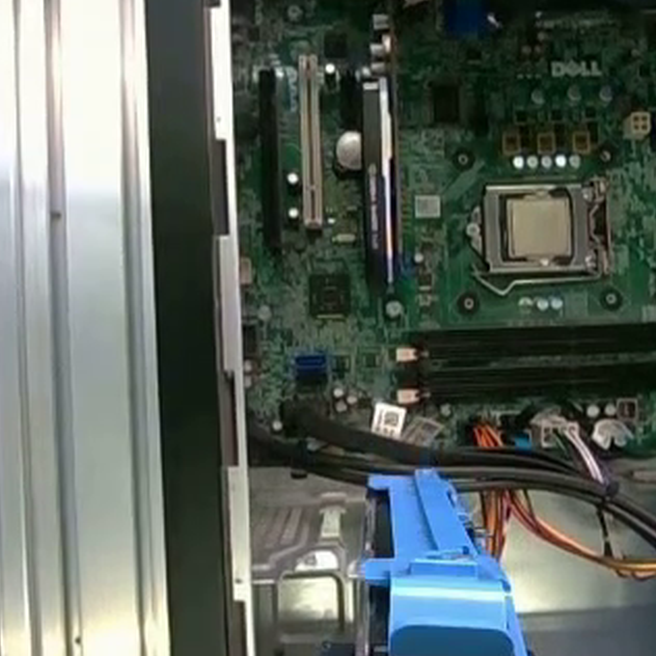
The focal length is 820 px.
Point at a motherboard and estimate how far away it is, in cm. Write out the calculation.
Location: (472, 227)
Opposite edges: (466, 19), (475, 415)
Size in pixels = √((475 - 466)² + (415 - 19)²) = 396 px
Actual size ≈ 20.4 cm
Distance from the camera = focal length × actual size / size in pixels = 820 × 20.4 / 396 = 42.2 cm
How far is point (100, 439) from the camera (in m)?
0.432
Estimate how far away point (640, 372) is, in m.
0.424
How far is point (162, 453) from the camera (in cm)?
26.1
